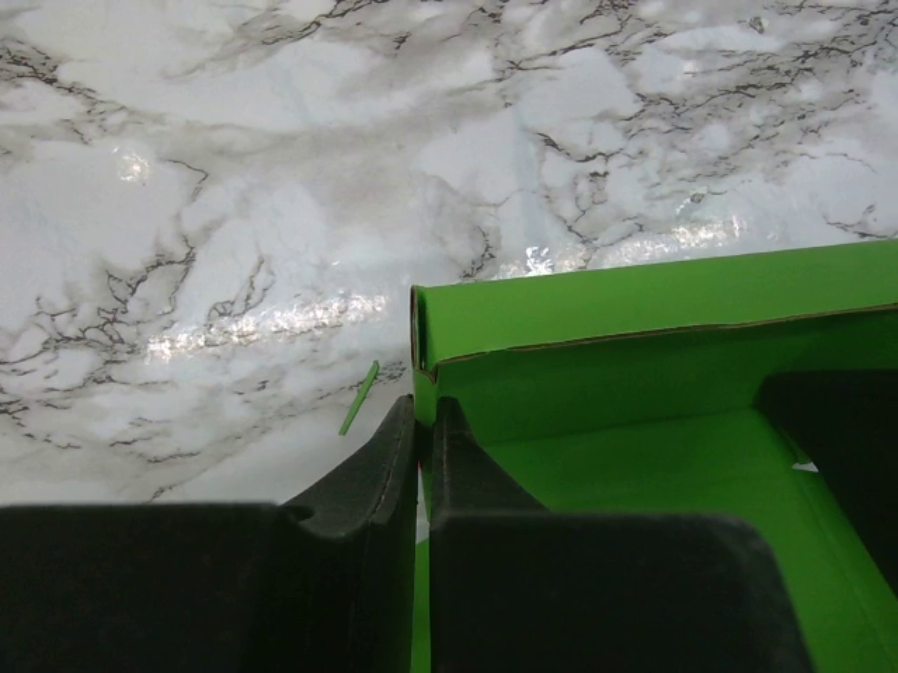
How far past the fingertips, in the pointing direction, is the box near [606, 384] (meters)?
0.014 meters.
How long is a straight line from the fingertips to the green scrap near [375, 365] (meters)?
0.047 meters.
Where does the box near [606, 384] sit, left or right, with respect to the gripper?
Right.
